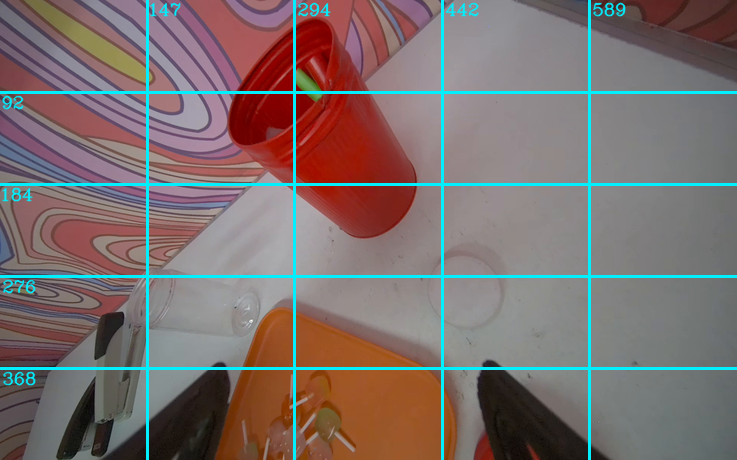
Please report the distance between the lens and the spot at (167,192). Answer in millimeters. 454 millimeters
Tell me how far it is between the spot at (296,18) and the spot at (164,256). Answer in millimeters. 495 millimeters
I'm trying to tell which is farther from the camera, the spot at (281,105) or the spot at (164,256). The spot at (164,256)
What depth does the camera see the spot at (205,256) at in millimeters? 446 millimeters
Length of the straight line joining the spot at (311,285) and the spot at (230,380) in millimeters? 149 millimeters
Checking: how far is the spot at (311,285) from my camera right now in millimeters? 304 millimeters
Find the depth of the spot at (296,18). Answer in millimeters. 344 millimeters
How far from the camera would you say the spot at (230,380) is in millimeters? 314 millimeters
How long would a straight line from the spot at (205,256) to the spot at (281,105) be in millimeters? 318 millimeters
